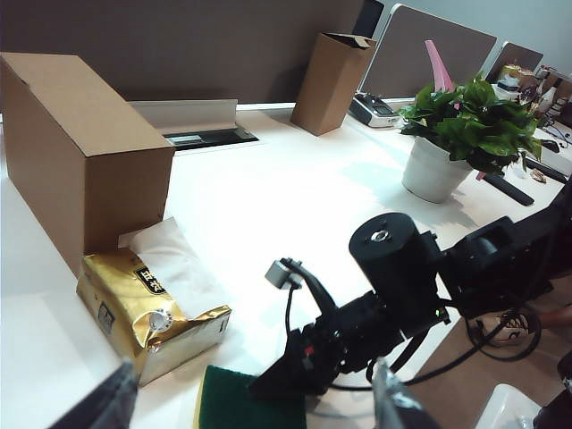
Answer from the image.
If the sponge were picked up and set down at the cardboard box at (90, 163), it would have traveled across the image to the left.
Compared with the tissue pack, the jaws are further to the right in the image.
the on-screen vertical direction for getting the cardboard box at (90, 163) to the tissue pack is down
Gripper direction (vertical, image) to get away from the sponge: up.
